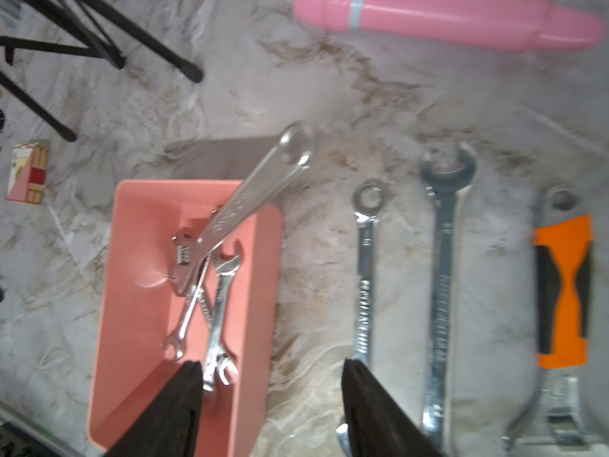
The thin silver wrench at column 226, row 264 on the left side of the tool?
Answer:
yes
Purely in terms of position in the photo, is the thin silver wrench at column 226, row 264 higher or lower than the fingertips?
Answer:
higher
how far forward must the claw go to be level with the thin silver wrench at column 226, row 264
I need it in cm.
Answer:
17.6 centimetres
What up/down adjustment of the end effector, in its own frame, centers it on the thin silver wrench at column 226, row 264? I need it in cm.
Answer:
down by 7.4 centimetres
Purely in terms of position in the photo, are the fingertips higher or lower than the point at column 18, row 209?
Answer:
lower
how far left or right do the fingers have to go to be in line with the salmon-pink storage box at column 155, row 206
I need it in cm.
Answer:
left by 13.3 centimetres
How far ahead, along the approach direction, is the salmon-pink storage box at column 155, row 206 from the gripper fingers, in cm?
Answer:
19.9 centimetres
